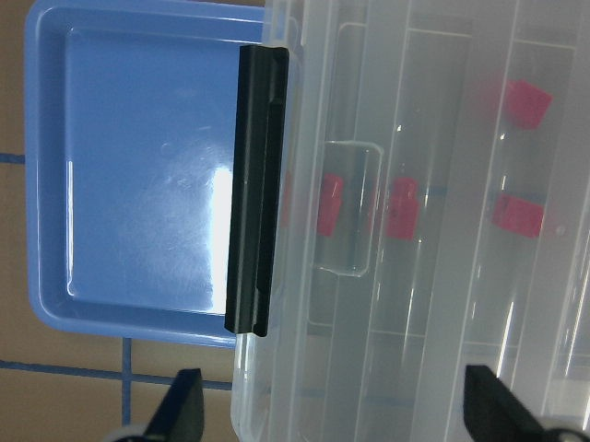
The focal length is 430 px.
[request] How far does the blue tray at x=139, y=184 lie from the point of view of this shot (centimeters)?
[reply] about 43.8 centimeters
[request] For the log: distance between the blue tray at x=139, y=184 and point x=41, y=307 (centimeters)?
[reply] about 16.0 centimeters
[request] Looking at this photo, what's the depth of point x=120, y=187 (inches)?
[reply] about 17.3 inches
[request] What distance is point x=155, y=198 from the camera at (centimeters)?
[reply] about 44.0 centimeters
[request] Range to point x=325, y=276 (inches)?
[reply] about 17.5 inches
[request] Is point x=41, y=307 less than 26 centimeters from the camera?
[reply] no
